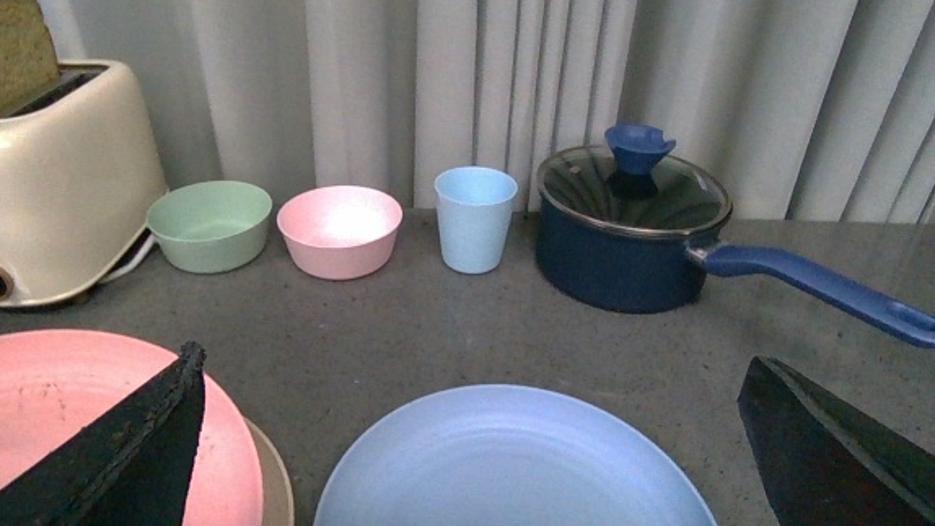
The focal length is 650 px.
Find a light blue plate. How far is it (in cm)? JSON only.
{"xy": [491, 497], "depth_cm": 39.9}
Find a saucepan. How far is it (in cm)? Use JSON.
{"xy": [632, 217], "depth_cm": 53.7}
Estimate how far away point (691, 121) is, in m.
0.668
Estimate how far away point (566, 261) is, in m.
0.576
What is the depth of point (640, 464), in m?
0.407
